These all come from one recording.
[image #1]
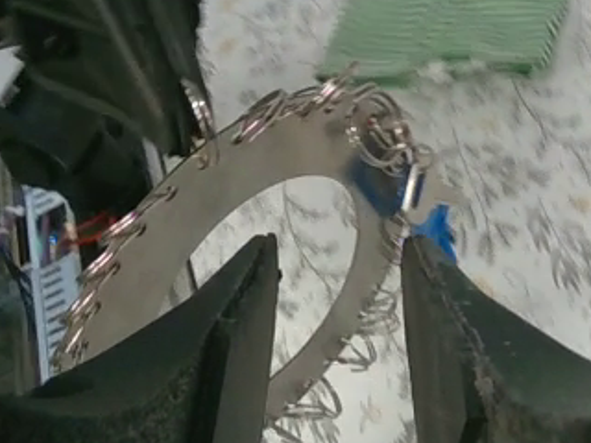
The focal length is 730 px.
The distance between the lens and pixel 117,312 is 0.19m.
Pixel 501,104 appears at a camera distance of 0.54m.
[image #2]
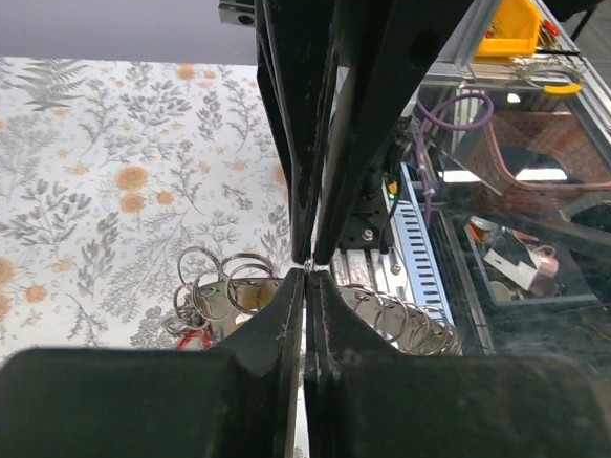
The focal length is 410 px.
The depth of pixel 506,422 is 0.03m.
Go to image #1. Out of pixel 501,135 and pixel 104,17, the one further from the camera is pixel 501,135.
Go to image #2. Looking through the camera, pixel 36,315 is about 0.42m away.
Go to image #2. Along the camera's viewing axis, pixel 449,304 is 0.48m out.
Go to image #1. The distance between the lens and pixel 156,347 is 0.09m.
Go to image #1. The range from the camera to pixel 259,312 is 0.10m.
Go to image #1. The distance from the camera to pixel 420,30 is 0.59m.
